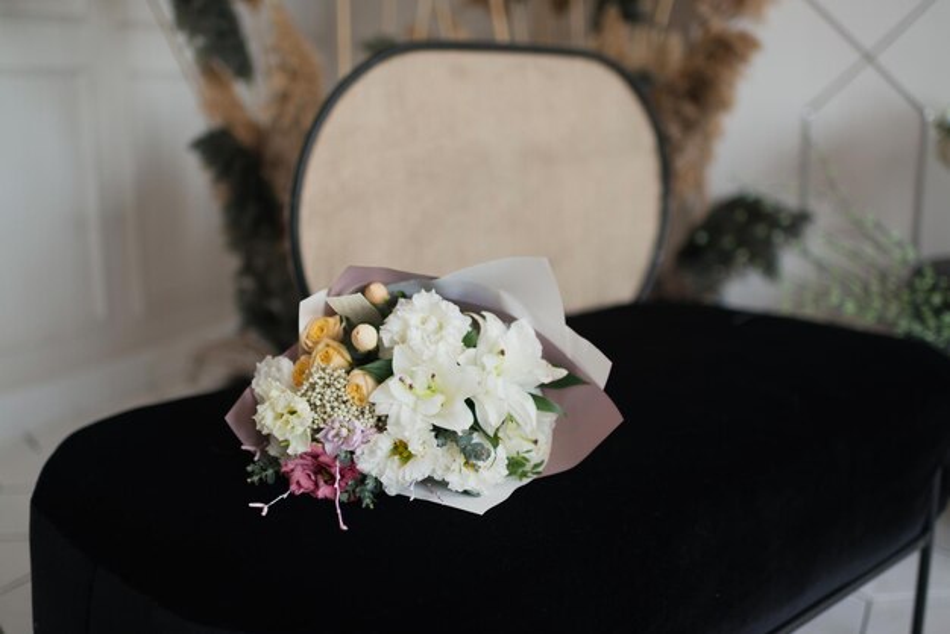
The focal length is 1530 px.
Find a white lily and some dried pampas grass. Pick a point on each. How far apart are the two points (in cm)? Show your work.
White lily: at (507, 372), depth ≈ 152.0 cm
Dried pampas grass: at (697, 122), depth ≈ 311.5 cm
Difference across the image ≈ 61.6 cm
Depth difference = 311.5 − 152.0 = 159.5 cm
Distance = √(difference across the image² + depth difference²) = √(61.6² + 159.5²) = 171.0 cm
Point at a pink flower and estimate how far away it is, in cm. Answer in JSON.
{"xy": [317, 473], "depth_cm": 151.2}
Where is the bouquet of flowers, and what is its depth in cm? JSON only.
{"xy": [425, 389], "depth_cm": 148.6}
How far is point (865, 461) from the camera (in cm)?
180.9
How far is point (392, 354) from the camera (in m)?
1.520
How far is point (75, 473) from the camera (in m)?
1.585
